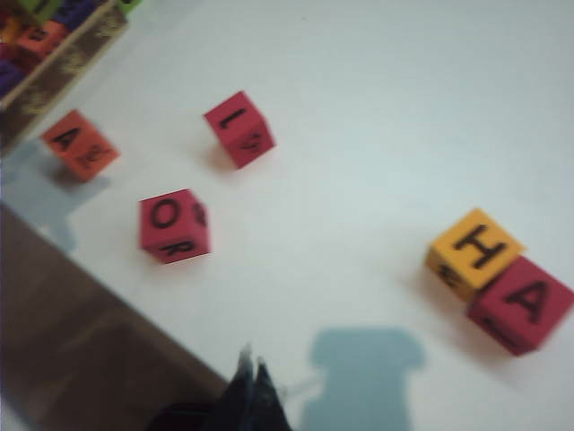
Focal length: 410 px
**How far are the tips of the gripper jaws from the block at <520, 304> in inches? No need to be exact. Reply in plain English.**
Distance from the claw tips to the block at <520, 304> is estimated at 11 inches.

